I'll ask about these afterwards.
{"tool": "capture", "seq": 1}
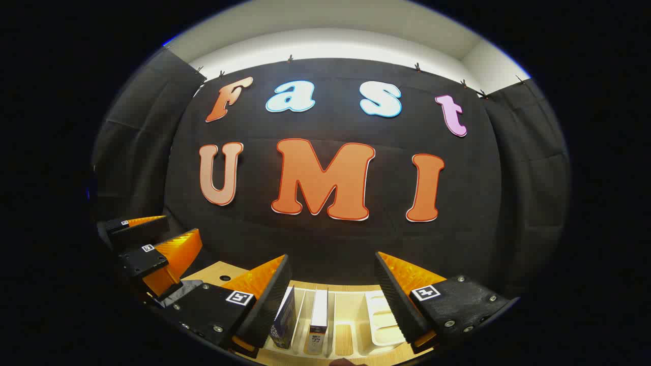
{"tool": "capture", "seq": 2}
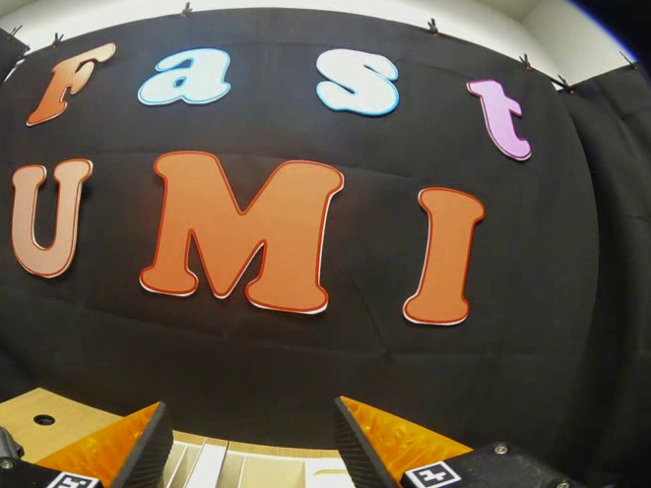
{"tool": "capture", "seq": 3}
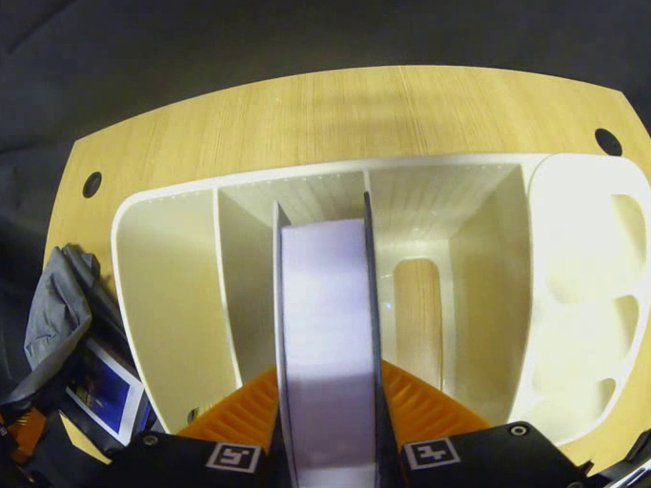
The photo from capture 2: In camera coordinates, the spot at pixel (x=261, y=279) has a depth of 20.9 inches.
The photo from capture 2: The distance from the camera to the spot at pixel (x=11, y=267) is 18.6 inches.
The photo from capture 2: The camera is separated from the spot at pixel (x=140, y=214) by 20.3 inches.
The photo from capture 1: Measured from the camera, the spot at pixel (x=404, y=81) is 21.4 inches away.
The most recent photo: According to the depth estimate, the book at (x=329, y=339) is 4.7 inches from the camera.
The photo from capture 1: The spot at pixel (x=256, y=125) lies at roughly 22.8 inches from the camera.
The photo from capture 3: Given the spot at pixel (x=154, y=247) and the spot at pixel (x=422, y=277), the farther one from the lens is the spot at pixel (x=422, y=277).
